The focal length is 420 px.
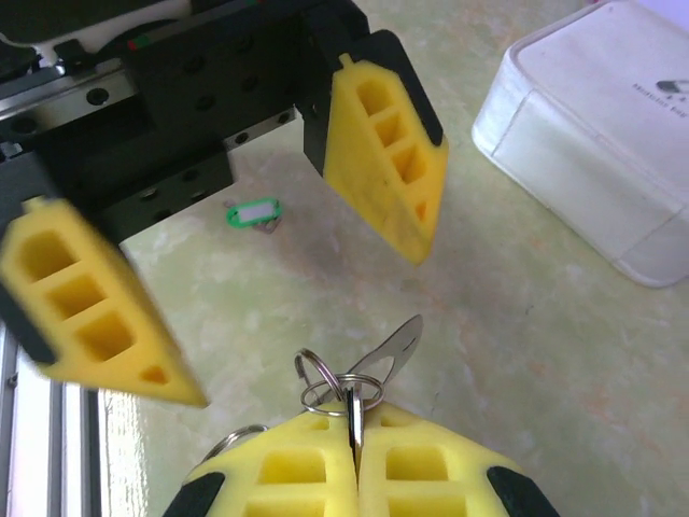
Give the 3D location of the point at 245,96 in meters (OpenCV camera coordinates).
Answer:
(-0.034, -0.055, 0.142)

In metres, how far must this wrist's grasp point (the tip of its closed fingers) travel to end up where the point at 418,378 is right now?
0.235

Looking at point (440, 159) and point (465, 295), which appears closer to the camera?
point (440, 159)

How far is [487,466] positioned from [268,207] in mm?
330

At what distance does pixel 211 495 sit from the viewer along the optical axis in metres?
0.059

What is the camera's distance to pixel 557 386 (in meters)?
0.325

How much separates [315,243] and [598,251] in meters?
0.265

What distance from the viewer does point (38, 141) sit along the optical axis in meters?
0.119

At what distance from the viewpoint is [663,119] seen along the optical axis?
360mm

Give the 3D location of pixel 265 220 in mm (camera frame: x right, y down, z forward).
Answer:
(-72, -34, 367)

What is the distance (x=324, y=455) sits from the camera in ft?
0.231

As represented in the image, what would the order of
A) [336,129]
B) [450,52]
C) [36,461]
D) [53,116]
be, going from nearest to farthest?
[53,116] < [336,129] < [36,461] < [450,52]

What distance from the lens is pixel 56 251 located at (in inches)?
4.10

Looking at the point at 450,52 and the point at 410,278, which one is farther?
the point at 450,52

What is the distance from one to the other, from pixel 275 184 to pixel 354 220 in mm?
82

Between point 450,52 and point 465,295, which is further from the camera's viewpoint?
point 450,52

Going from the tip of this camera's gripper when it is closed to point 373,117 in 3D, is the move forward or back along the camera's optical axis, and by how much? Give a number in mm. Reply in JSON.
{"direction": "forward", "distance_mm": 34}

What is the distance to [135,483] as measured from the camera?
26.2cm

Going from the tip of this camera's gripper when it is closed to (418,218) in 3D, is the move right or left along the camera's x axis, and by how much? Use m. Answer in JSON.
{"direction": "right", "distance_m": 0.020}

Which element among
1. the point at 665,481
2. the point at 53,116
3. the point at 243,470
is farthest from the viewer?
the point at 665,481

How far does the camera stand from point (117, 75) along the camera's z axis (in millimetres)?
116

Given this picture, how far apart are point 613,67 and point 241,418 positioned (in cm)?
44.5

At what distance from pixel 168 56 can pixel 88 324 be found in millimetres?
74

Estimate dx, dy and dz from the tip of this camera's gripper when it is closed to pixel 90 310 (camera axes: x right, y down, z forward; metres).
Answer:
(-0.063, -0.024, 0.007)

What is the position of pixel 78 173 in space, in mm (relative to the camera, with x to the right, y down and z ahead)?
(-81, -26, 124)

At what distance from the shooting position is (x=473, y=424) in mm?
304

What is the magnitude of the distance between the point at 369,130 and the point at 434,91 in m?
0.407
